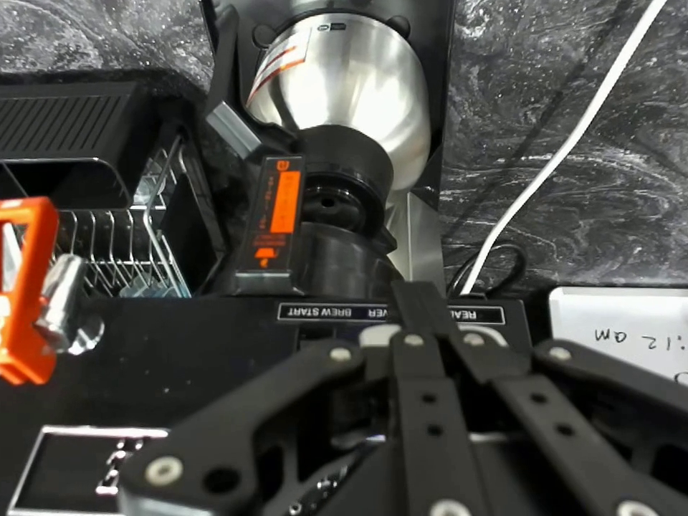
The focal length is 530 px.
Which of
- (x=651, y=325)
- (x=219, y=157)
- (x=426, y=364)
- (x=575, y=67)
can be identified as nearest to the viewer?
(x=426, y=364)

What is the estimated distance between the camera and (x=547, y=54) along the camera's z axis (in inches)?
19.90

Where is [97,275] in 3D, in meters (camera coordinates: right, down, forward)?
(-0.319, 0.023, 0.662)

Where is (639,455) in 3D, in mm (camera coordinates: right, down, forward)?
(59, 39, 108)

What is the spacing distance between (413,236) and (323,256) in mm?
263

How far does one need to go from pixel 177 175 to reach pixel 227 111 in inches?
7.45

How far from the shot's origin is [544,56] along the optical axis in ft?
1.663

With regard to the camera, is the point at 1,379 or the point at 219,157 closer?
the point at 1,379

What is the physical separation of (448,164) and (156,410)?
0.487 m

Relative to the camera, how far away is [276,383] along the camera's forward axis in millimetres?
108

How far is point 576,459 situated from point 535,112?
531mm

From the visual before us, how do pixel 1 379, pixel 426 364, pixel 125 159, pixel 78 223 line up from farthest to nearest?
pixel 78 223
pixel 125 159
pixel 1 379
pixel 426 364

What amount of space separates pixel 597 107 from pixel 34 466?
0.521 m

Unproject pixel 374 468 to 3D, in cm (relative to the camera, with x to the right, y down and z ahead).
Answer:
(0.5, 3.5, 8.8)

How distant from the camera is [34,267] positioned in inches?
6.88

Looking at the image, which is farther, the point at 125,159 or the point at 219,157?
the point at 219,157

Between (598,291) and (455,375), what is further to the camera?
(598,291)

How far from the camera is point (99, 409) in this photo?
0.193 meters

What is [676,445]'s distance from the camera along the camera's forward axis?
103 mm

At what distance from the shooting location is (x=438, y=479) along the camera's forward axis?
75 millimetres

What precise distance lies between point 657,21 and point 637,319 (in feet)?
1.380

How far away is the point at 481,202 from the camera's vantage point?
65.5 centimetres

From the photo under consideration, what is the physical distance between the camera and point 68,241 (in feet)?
2.142
